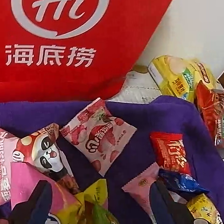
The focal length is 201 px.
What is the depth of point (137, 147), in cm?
26.9
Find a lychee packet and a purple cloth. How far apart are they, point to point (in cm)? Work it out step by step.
Lychee packet: pixel (98, 135), depth: about 23.5 cm
Purple cloth: pixel (196, 135), depth: about 29.0 cm
Difference in the image plane: about 15.3 cm
Depth difference = 29.0 - 23.5 = 5.5 cm
Distance = sqrt(difference in the image plane^2 + depth difference^2) = sqrt(15.3^2 + 5.5^2) = 16.3 cm
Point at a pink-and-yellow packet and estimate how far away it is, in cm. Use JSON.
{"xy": [68, 220], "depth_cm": 14.5}
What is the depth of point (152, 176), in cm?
23.4
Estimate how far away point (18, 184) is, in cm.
15.3
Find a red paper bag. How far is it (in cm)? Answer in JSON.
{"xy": [58, 4], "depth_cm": 14.3}
